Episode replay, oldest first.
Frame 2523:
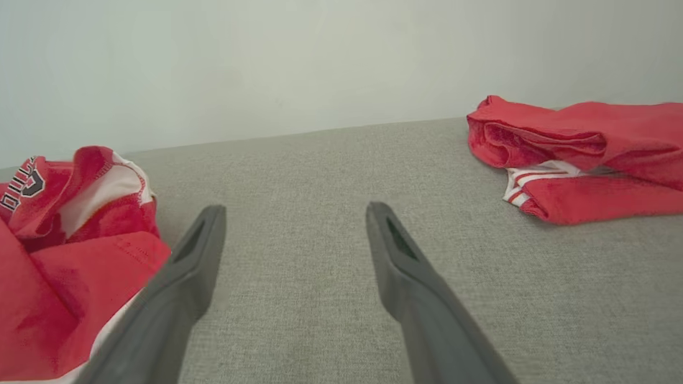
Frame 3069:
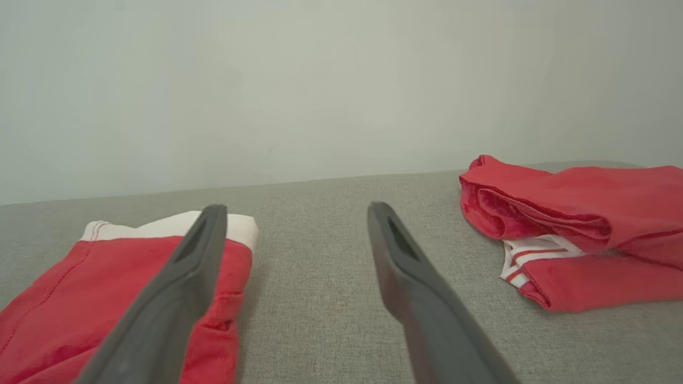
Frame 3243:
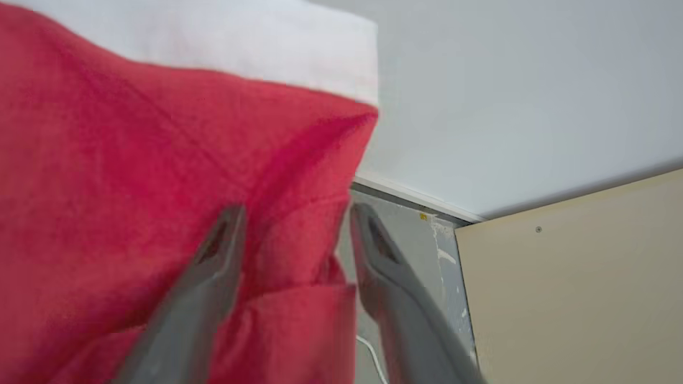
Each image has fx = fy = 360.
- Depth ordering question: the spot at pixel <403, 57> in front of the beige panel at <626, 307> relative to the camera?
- yep
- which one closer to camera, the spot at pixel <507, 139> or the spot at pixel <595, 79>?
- the spot at pixel <595, 79>
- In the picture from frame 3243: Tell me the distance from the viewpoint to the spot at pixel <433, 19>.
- 347 mm
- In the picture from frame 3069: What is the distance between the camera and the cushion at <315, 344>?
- 218 mm
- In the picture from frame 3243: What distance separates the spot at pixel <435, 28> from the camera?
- 356 mm
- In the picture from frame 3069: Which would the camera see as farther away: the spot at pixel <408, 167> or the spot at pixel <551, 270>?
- the spot at pixel <408, 167>
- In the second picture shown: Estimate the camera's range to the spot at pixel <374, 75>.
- 541 mm
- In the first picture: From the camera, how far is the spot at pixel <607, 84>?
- 573 mm
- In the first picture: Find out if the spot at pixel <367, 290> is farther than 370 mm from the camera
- nope
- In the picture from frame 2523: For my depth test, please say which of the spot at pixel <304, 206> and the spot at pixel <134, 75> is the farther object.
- the spot at pixel <134, 75>
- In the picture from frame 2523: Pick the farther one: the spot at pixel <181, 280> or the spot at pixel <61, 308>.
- the spot at pixel <61, 308>
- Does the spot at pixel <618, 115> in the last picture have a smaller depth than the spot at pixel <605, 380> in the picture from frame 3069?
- nope
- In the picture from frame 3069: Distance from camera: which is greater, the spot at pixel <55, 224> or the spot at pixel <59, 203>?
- the spot at pixel <59, 203>
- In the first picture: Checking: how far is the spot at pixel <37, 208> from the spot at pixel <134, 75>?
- 469 mm
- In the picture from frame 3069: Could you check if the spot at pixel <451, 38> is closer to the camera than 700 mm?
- yep
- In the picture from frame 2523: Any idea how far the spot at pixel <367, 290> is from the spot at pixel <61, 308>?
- 181 mm
